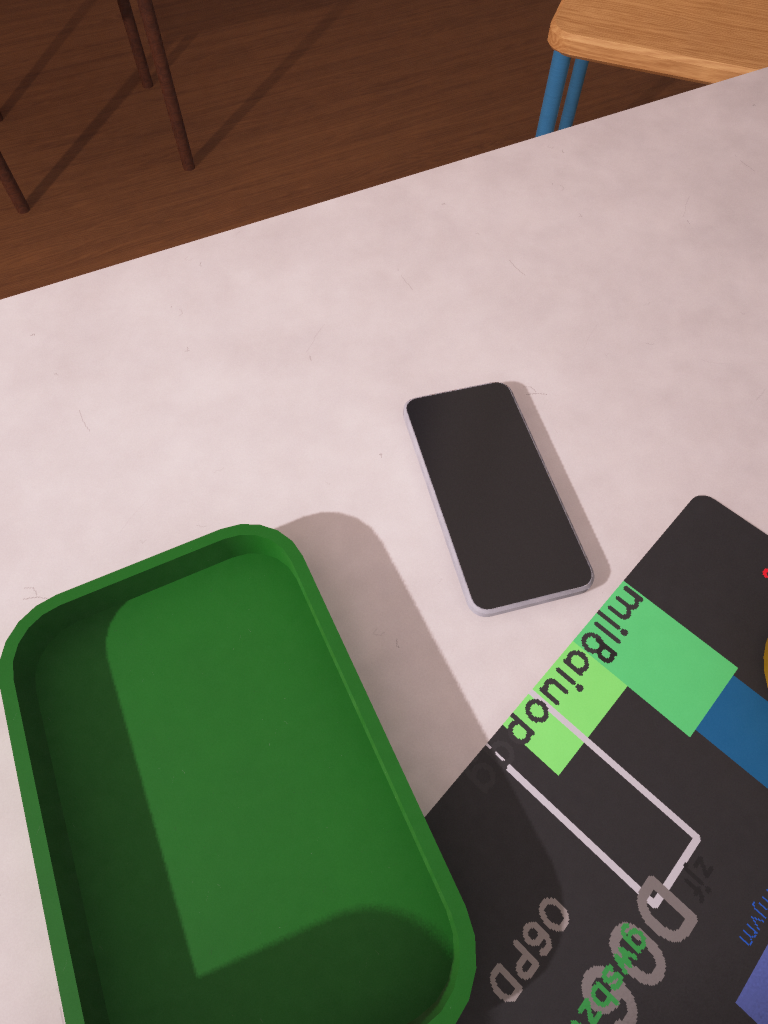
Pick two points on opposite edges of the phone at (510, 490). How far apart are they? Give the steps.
True size ≈ 7.3 cm
Opposite edges: (437, 516), (550, 477)
Apparent size = √((550 - 437)² + (516 - 477)²) = 120 px
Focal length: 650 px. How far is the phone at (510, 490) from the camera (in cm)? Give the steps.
Depth = focal length · true size / apparent size = 650 · 7.3 / 120 = 39.5 cm
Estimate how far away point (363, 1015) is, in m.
0.262
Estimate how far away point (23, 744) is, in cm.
29.0
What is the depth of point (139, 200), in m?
1.463
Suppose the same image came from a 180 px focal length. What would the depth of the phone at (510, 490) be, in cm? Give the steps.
Depth = focal length · true size / apparent size = 180 · 7.3 / 120 = 10.9 cm
